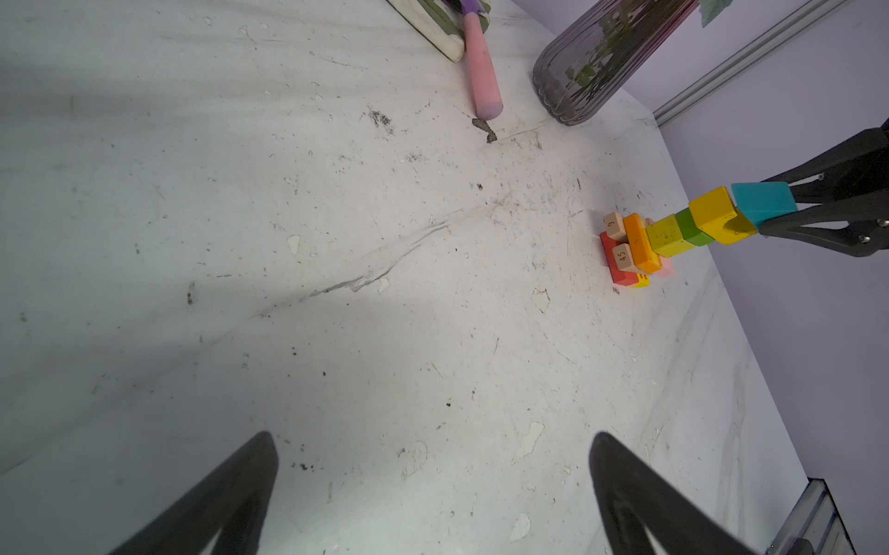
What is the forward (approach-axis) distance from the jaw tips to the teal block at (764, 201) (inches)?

8.0 inches in the pointing direction.

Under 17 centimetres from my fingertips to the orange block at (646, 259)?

no

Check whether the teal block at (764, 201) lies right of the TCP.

yes

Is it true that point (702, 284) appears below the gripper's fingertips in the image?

No.

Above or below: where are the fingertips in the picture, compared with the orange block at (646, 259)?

The fingertips appear below the orange block at (646, 259) in the picture.

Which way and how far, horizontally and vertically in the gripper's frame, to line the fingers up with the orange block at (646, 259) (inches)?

You'd move 8.8 inches right and 1.8 inches down.

